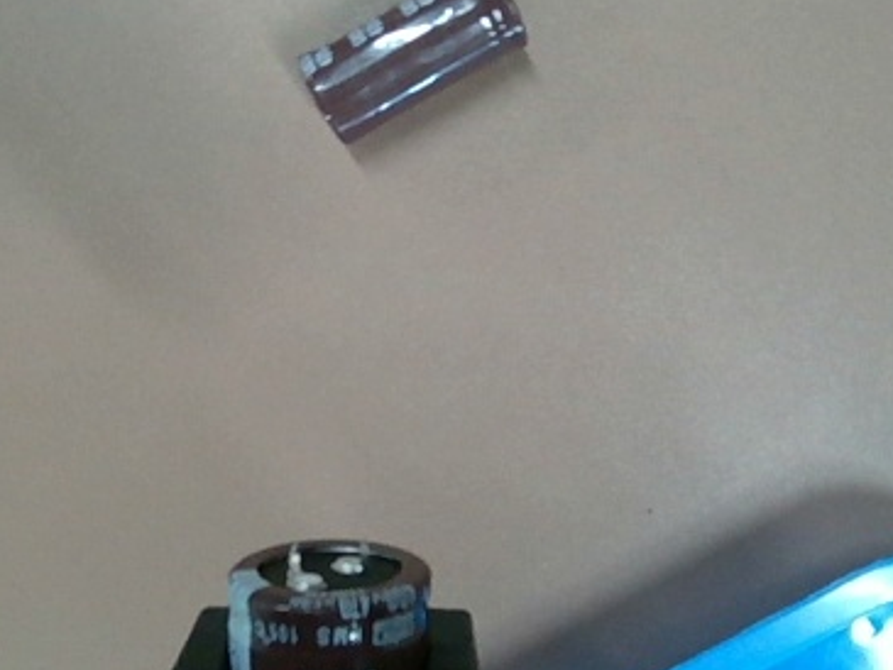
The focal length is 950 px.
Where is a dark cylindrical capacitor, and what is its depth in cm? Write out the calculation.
Location: (458, 23)
Edges: (392, 10), (436, 88)
Size in the image = √((436 - 392)² + (88 - 10)²) = 90 px
Physical size ≈ 2.5 cm
Depth = focal length · physical size / size in the image = 950 · 2.5 / 90 = 26.4 cm
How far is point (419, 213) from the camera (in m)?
0.300
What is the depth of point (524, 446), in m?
0.313
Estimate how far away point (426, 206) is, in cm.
29.9
